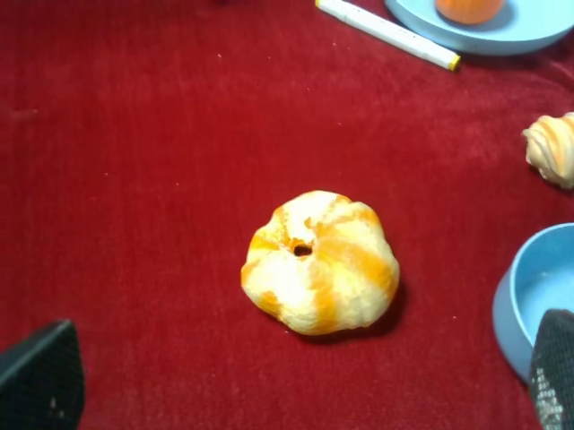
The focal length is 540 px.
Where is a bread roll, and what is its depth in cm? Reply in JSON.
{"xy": [320, 274], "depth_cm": 34.5}
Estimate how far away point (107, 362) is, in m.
0.358
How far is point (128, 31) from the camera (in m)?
0.519
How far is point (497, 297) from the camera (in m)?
0.359
